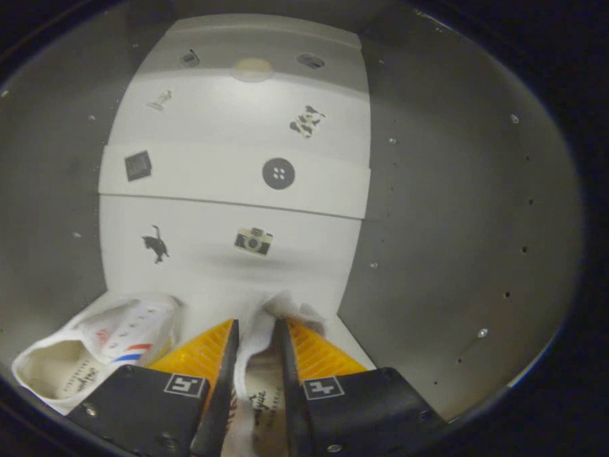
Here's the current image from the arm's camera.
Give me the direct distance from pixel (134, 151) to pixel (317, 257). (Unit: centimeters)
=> Looks like 27.7 cm.
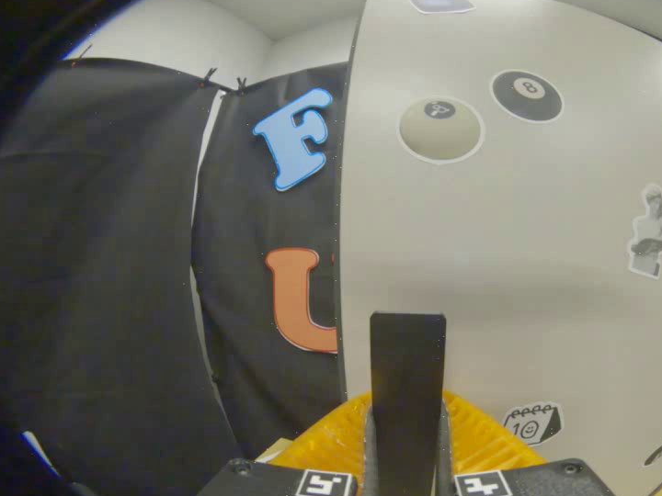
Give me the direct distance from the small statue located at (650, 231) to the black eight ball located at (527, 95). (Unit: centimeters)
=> Looks like 12.0 cm.
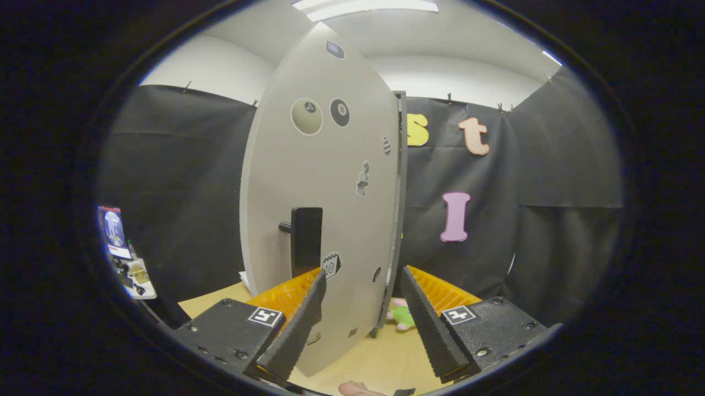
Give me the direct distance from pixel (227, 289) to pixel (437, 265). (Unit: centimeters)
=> Looks like 120.9 cm.
